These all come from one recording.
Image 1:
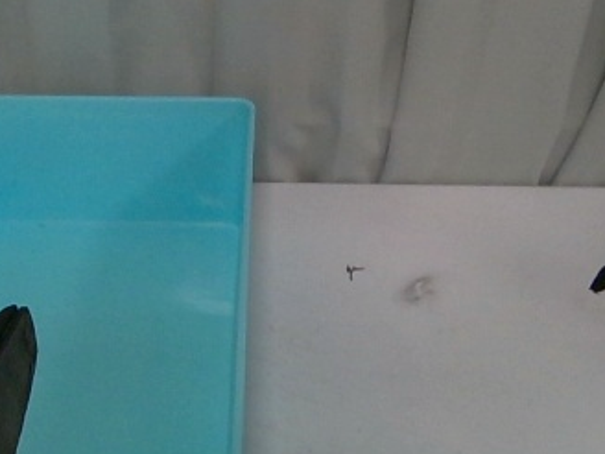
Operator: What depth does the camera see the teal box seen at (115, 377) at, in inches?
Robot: Roughly 16.8 inches.
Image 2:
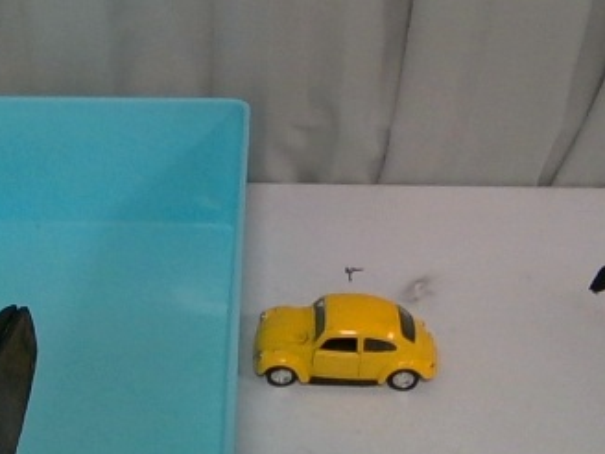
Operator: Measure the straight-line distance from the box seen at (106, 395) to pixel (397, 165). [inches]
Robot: Looks like 11.7 inches.
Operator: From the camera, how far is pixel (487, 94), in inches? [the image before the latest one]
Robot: 21.7 inches or so.
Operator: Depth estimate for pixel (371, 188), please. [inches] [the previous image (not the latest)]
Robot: Maybe 23.8 inches.
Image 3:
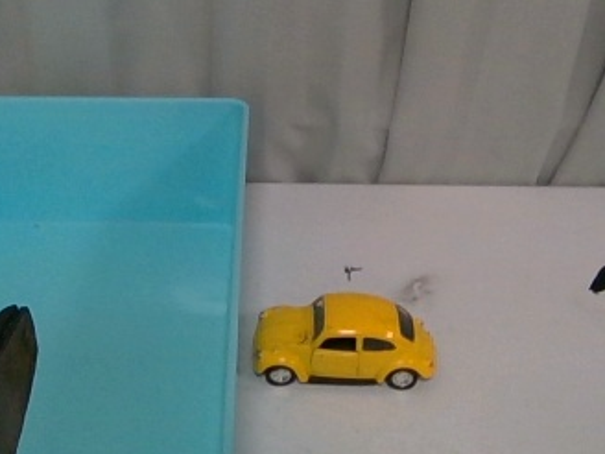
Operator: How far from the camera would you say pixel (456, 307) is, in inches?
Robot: 19.8 inches, roughly.
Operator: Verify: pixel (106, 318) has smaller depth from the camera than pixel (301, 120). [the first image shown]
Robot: Yes
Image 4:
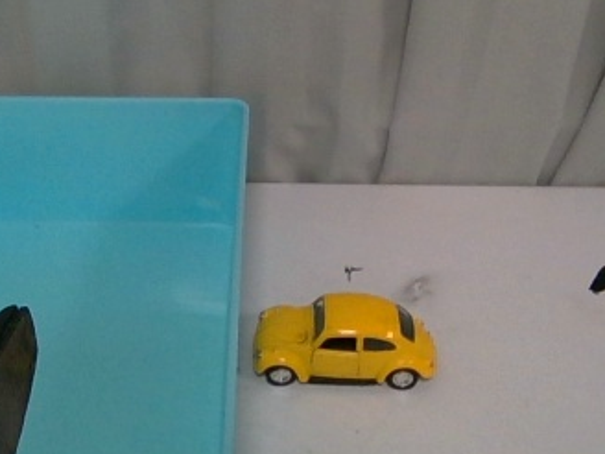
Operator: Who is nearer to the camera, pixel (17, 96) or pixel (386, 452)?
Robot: Pixel (386, 452).
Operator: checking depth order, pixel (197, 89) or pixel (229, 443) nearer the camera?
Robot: The closer one is pixel (229, 443).
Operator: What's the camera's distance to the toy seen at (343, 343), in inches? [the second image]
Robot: 16.7 inches from the camera.
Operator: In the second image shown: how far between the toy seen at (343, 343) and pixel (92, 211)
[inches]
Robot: My estimate is 8.8 inches.
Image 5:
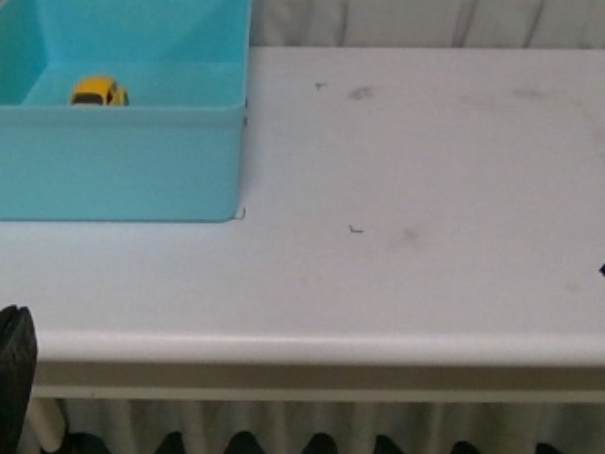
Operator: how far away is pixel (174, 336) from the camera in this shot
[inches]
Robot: About 18.2 inches from the camera.
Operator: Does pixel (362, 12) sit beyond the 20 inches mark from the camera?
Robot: Yes
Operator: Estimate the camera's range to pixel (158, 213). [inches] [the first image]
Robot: Estimated at 21.3 inches.
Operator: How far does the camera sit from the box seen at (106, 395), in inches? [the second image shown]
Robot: Roughly 16.4 inches from the viewpoint.
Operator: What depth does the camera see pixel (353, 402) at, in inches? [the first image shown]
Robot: Close to 17.0 inches.
